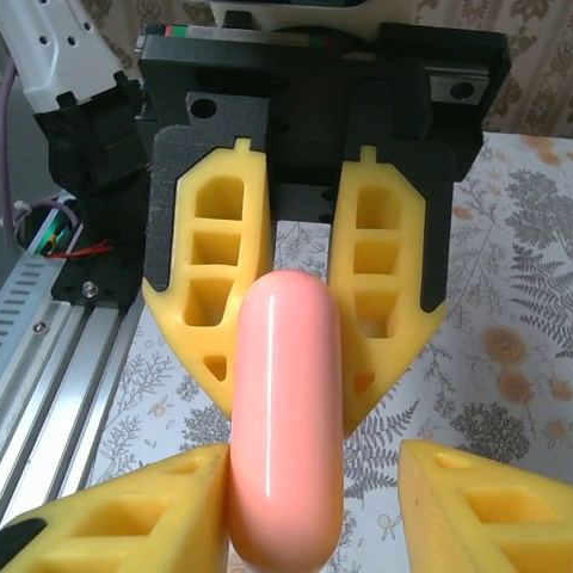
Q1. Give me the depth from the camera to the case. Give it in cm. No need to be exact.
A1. Looking through the camera, the case is about 8cm away.

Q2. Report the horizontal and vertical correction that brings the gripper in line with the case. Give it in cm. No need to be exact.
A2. For the TCP to aim directly at the case, the required in-plane correction is 1cm to the left and 2cm up.

